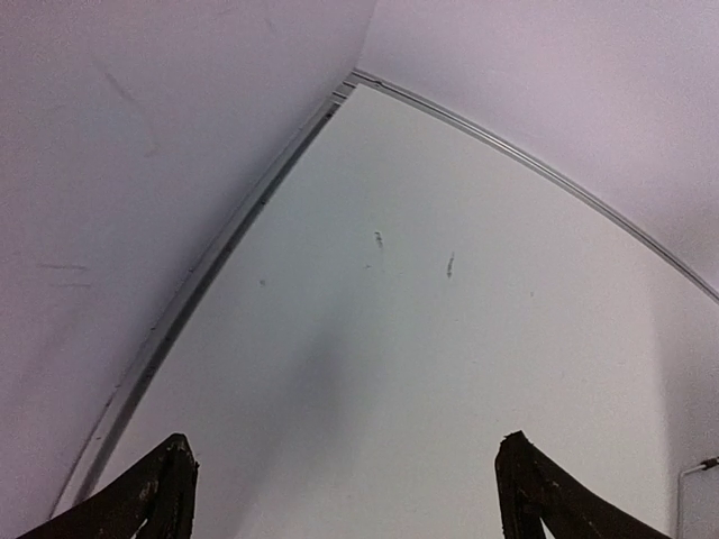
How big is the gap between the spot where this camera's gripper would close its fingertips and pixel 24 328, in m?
0.134

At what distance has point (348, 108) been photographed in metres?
0.384

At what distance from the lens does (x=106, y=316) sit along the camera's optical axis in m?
0.174

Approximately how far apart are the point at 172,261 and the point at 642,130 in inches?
20.04

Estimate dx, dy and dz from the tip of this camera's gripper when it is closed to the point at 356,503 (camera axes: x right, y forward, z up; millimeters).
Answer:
(4, 108, -95)

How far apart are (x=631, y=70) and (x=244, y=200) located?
1.413ft

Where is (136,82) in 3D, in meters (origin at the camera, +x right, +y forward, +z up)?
(-0.085, 0.124, 0.072)

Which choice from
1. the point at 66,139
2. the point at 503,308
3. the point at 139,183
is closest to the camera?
the point at 66,139

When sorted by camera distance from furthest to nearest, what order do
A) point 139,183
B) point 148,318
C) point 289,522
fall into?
1. point 148,318
2. point 289,522
3. point 139,183

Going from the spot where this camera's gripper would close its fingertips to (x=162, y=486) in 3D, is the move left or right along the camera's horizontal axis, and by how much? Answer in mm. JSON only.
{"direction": "left", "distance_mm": 44}

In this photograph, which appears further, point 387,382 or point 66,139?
point 387,382

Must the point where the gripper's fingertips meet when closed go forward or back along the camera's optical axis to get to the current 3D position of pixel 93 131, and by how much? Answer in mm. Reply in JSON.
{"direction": "forward", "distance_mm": 21}

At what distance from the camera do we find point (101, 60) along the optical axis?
100 millimetres

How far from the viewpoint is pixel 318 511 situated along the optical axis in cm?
19.4

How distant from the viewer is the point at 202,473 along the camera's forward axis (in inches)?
7.49

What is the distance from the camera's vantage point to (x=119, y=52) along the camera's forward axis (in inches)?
4.19

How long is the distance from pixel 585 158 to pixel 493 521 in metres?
0.426

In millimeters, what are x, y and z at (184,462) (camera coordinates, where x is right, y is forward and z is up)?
(-44, 86, -53)

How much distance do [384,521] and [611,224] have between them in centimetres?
42.5

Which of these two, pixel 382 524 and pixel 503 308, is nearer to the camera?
pixel 382 524

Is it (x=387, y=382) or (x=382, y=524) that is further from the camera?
(x=387, y=382)

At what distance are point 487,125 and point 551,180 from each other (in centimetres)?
10.7

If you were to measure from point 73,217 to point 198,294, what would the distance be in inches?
5.09

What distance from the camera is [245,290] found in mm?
256

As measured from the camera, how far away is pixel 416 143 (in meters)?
0.378

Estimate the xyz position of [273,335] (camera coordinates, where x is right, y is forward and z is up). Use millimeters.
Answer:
(-50, 245, -48)

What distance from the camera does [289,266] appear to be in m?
0.273
